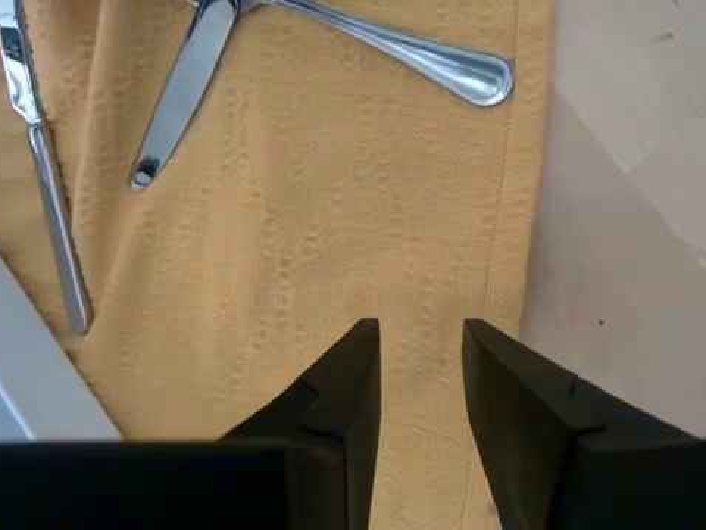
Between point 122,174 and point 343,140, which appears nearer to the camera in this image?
point 343,140

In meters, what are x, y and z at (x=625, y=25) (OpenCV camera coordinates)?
(0.109, -0.096, 0.183)

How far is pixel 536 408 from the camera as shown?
0.066 metres

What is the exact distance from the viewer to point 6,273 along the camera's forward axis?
26.1 cm

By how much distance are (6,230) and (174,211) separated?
0.104 m

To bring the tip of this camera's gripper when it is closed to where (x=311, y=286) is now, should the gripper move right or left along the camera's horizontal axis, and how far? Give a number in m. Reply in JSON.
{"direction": "left", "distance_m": 0.035}

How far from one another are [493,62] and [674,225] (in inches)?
3.88

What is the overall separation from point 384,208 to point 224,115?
3.58 inches

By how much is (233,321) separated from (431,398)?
3.93 inches

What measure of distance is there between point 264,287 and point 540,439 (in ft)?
0.574

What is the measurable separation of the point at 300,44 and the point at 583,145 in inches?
5.19

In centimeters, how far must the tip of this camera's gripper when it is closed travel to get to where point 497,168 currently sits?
11.5

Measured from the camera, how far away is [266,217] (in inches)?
8.91

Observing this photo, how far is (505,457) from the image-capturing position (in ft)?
0.264

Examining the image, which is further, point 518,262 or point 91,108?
point 91,108

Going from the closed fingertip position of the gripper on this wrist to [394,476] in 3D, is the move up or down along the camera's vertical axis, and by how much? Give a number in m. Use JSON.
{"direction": "down", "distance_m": 0.076}

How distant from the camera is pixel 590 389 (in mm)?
69

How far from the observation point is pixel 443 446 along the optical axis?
20.5 cm

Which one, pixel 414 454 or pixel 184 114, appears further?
pixel 184 114

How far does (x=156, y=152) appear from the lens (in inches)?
9.56

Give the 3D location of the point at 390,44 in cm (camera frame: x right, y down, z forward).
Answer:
(1.7, -9.7, 20.8)

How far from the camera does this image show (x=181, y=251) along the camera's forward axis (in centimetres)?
23.9

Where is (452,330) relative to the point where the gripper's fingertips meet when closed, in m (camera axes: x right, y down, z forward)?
(0.026, 0.010, 0.094)

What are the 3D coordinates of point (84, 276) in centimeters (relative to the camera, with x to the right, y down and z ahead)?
(-14.2, 0.6, 25.9)

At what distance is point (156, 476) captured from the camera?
3.5cm
